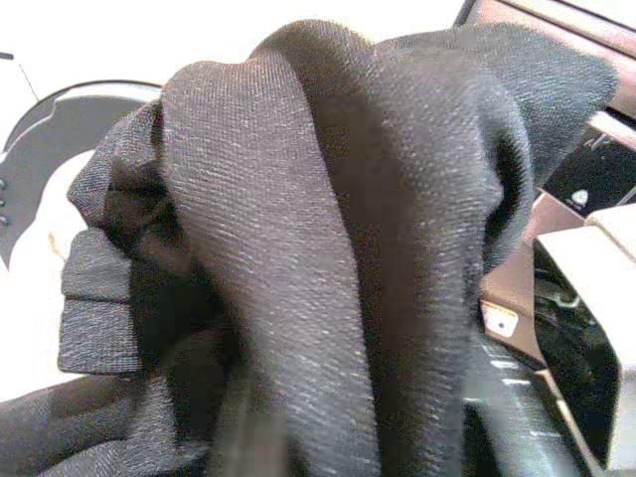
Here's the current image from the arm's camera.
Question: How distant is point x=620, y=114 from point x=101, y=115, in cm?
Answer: 41.3 centimetres

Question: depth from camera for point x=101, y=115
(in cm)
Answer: 34.8 centimetres

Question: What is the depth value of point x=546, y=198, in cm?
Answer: 30.2 centimetres

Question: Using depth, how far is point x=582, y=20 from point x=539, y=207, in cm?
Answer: 13.4 centimetres

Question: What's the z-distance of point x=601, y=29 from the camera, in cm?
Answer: 26.5 centimetres

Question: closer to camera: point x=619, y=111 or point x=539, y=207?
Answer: point x=619, y=111

